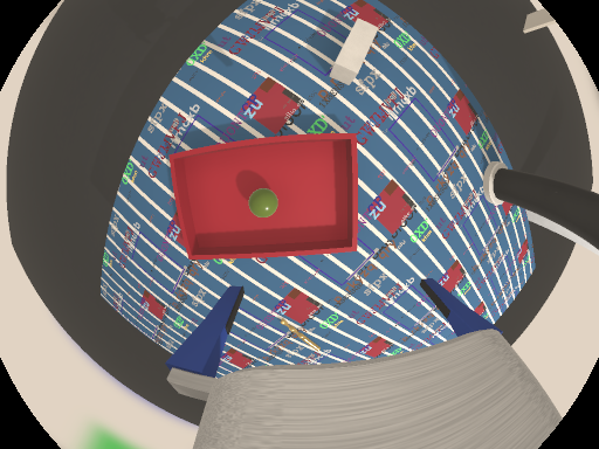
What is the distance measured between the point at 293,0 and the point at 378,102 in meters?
0.234

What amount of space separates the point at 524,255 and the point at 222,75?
878 millimetres

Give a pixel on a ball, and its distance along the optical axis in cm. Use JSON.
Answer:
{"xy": [263, 202], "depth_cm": 25.1}

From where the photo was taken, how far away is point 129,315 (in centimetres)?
37.8

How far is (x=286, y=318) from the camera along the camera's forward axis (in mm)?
362

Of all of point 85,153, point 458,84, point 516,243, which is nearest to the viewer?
point 458,84

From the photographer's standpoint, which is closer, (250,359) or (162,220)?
(162,220)

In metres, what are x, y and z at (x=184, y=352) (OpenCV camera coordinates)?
(-0.040, 0.044, 0.053)

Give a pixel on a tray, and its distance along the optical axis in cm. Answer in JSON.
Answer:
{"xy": [283, 168], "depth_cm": 27.6}

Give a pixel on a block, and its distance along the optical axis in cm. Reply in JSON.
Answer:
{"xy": [353, 52], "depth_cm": 18.7}

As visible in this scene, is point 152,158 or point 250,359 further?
point 250,359

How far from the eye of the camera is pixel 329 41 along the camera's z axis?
0.217 meters

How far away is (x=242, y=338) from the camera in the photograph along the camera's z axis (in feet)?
1.254

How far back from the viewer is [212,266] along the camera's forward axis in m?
0.326

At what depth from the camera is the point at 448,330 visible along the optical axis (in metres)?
0.403

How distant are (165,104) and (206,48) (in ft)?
0.371

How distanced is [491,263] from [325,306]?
438mm

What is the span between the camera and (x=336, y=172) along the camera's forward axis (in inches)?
10.97

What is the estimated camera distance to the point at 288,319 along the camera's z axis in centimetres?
36.3

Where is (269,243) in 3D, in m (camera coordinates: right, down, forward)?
(-0.046, 0.030, 0.310)
